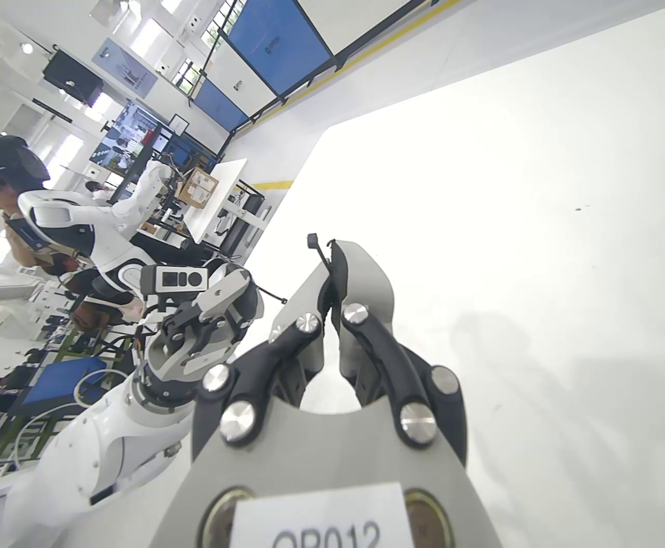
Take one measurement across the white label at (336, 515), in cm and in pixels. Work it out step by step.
True size ≈ 3.2 cm
Opposite edges: (234, 515), (406, 515)
Size in pixels = 406 - 234 = 172 px
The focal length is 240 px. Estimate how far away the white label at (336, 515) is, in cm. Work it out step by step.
Distance = focal length × true size / size in pixels = 240 × 3.2 / 172 = 4.5 cm
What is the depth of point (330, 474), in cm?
4.9
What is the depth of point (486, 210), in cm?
25.5
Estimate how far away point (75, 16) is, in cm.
307.6
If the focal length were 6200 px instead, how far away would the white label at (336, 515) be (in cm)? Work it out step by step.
Distance = focal length × true size / size in pixels = 6200 × 3.2 / 172 = 115.3 cm
